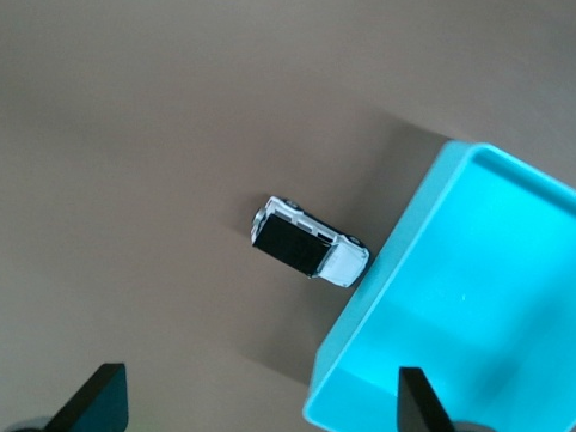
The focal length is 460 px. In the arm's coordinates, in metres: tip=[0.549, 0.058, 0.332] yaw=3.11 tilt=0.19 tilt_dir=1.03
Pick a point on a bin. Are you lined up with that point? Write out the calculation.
Bin: at (509, 314)
Spot straight below the gripper: (309, 189)
Offset right in the image ≈ 0.197 m
Offset up in the image ≈ -0.128 m
Image right, in the arm's axes = (cos(yaw), sin(yaw)) = (cos(3.11), sin(3.11)) = (-1.000, 0.032)
Image up, in the arm's axes = (-sin(yaw), cos(yaw)) = (-0.032, -1.000)
Move = offset right * image right + offset up * image up = 0.197 * (-1.000, 0.032) + (-0.128) * (-0.032, -1.000) = (-0.193, 0.134) m
New position = tip + move = (0.549, 0.058) + (-0.193, 0.134) = (0.356, 0.192) m
Length of the move = sqrt((-0.193)^2 + 0.134^2) = 0.235 m
Lined up (within 0.02 m)? 0.235 >= 0.02, so no
